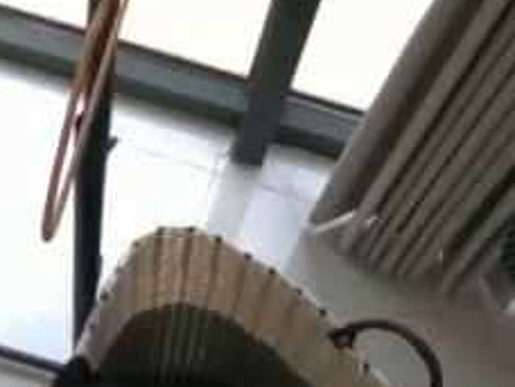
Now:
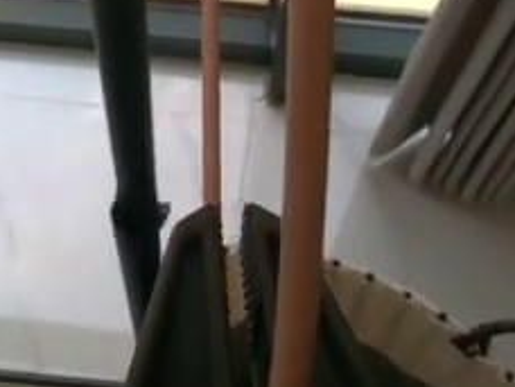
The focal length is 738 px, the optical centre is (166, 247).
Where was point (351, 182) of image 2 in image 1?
[291, 243]
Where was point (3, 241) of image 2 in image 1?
out of view
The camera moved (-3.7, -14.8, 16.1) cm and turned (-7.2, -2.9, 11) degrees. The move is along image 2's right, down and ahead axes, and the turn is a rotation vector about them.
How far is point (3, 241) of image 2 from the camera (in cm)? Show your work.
Same point in image 1: out of view, so can't triangulate
Depth by eye ≈ 123.1 cm
